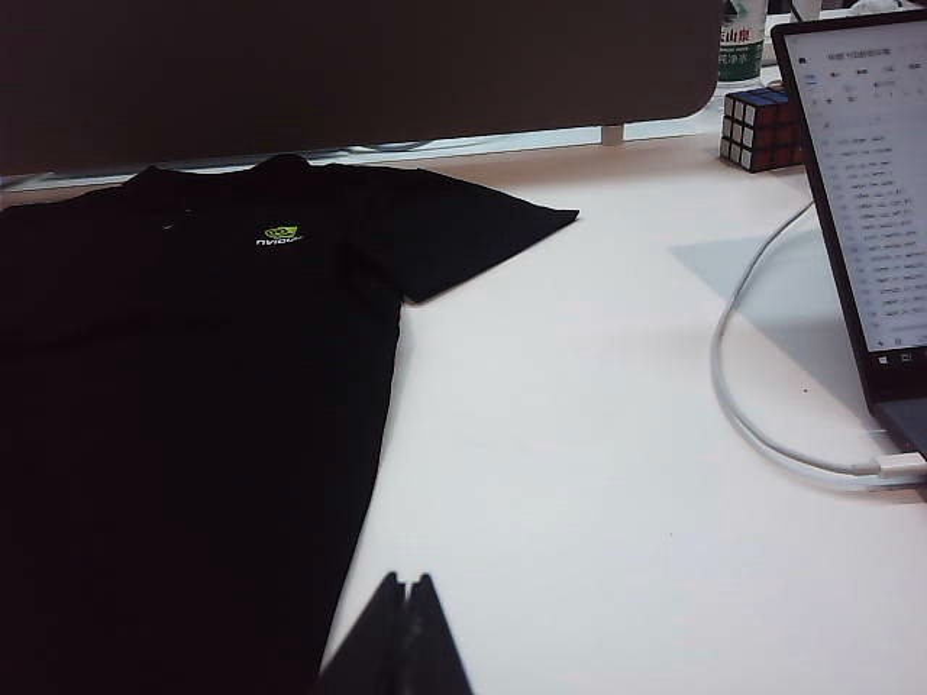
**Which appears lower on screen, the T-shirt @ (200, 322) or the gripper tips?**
The gripper tips

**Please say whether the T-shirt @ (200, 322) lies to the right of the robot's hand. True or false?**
False

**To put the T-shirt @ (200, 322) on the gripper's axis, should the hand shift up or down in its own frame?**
down

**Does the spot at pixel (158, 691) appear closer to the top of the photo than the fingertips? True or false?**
False

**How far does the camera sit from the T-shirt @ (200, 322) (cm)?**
43.3

